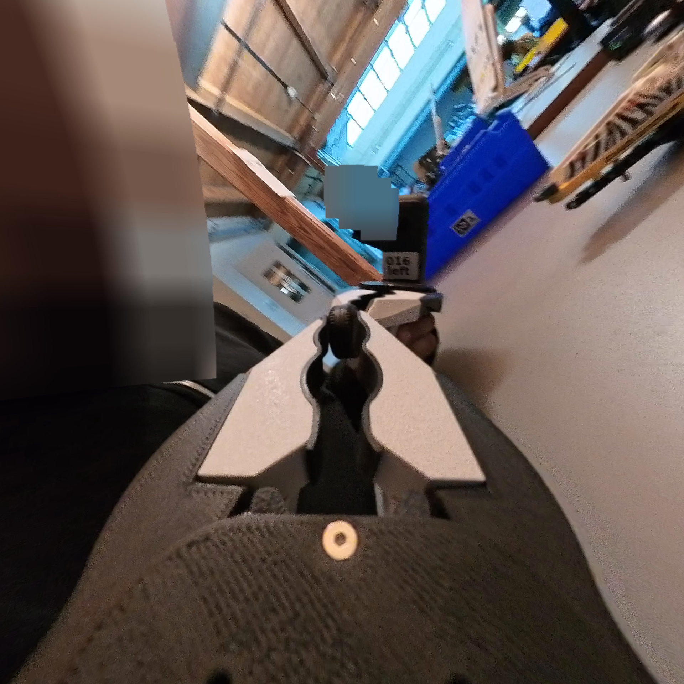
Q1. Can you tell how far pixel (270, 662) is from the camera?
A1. The depth is 38 mm.

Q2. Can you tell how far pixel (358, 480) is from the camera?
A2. The depth is 235 mm.

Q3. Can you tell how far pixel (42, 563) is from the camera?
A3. The depth is 143 mm.

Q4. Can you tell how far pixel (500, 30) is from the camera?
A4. The depth is 4282 mm.

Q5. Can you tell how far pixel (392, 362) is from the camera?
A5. The depth is 98 mm.

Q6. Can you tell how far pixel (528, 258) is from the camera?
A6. The depth is 300 mm.

